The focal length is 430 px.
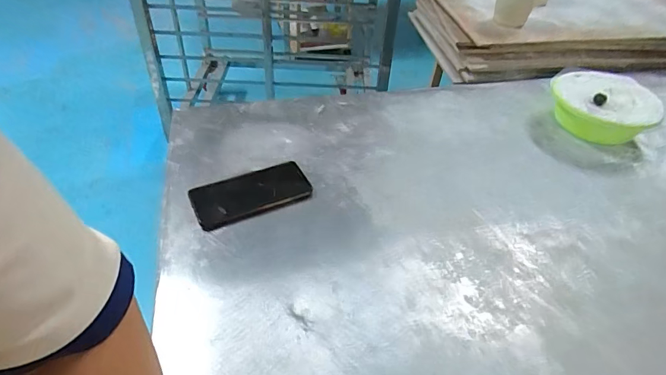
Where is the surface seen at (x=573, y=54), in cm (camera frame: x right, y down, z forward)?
(51.3, -28.4, 91.2)

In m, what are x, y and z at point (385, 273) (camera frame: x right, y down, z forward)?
(0.062, 0.102, 0.506)

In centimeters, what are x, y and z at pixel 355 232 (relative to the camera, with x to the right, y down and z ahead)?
(3.0, 5.8, 55.5)

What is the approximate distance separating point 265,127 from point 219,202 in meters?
0.200

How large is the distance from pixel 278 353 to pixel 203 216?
0.706ft

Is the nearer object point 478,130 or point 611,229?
point 611,229

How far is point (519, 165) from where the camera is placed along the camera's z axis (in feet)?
2.191

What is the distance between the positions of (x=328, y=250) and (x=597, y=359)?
1.023ft

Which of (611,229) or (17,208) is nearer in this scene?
(17,208)

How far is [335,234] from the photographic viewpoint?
1.809 feet

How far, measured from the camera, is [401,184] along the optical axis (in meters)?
0.620

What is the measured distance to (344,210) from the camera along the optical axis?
585 mm

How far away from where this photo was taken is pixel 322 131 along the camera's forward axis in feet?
2.357

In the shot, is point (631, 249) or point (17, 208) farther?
point (631, 249)

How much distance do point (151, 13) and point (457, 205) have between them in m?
1.383

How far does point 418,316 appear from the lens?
0.468 m

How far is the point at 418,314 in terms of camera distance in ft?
1.543

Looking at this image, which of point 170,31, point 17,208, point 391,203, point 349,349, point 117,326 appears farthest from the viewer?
point 170,31

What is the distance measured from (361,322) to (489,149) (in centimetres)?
39.5

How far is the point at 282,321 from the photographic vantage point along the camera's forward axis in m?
0.457

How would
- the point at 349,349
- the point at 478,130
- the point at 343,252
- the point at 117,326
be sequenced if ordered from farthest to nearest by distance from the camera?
1. the point at 478,130
2. the point at 343,252
3. the point at 349,349
4. the point at 117,326

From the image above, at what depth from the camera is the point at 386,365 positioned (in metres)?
0.426

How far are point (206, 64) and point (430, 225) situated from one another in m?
2.019
